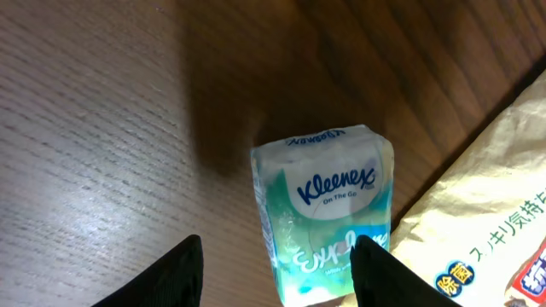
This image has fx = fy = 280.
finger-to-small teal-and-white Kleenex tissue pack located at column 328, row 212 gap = 24mm.
